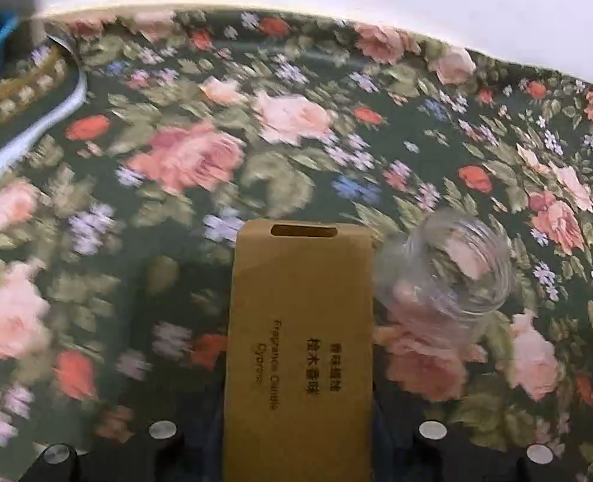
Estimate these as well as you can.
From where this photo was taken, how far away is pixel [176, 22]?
Maybe 0.241 meters.
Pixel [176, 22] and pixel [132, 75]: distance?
About 0.061 meters apart.
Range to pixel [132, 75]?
Close to 0.225 meters.
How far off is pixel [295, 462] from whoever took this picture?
That's 0.078 meters.
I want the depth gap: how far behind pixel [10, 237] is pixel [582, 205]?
Pixel [582, 205] is 0.094 meters farther back.
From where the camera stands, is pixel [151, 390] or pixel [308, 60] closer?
The nearer one is pixel [151, 390].
